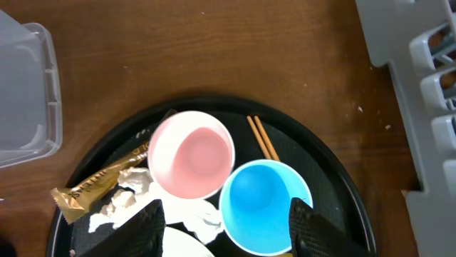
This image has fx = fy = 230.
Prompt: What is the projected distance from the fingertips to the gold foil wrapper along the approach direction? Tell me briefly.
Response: Around 12.3 centimetres to go.

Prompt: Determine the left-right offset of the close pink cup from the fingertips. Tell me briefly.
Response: Something like 4.5 centimetres left.

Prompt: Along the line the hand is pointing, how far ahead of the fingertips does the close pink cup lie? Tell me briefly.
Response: Approximately 15.9 centimetres.

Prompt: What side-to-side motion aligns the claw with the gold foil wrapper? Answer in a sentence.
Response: That's 17.0 centimetres left.

